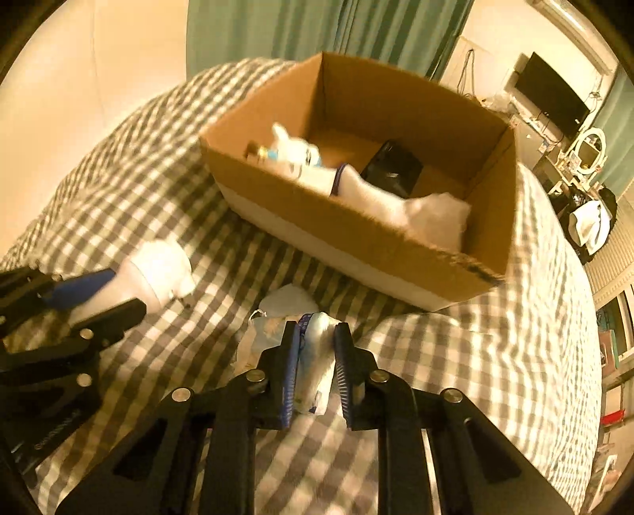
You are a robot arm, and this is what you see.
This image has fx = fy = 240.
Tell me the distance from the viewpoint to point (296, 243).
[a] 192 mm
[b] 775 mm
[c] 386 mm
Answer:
[a]
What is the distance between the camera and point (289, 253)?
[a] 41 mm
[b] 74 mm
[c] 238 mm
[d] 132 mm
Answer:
[c]
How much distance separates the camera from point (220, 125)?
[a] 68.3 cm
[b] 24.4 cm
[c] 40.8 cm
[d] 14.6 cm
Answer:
[d]
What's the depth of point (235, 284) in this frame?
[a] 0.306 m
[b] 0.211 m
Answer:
[b]
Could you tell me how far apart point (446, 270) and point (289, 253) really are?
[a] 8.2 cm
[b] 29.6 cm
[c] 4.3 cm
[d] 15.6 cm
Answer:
[d]
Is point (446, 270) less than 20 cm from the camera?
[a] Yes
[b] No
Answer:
[a]
